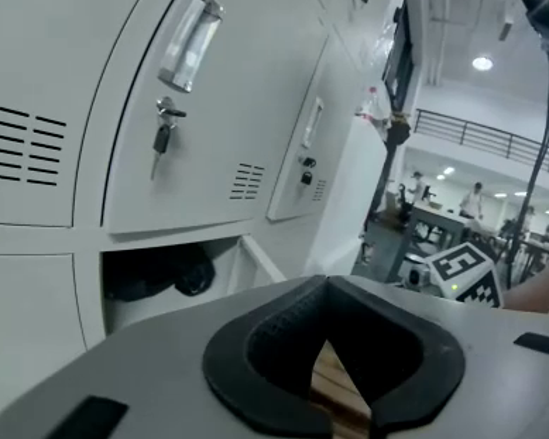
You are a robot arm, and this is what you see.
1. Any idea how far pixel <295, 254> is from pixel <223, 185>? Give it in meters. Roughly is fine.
approximately 0.39 m
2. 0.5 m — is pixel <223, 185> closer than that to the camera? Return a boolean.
true
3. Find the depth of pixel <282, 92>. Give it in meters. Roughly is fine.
approximately 0.33 m
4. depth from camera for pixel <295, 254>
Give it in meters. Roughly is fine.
approximately 0.65 m
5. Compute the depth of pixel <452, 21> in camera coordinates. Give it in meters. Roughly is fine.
approximately 2.15 m
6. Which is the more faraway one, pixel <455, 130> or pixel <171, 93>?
pixel <455, 130>
